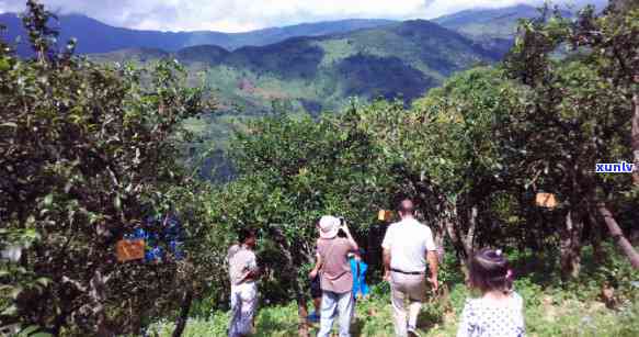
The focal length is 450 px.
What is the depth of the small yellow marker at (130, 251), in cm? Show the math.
Edges: (115, 249), (145, 249)
Actual span across the line of sight: about 36.0 cm
Span in pixels = 145 - 115 = 30 px
Distance from the camera = focal length * actual span / span in pixels = 450 * 36.0 / 30 = 540.0 cm
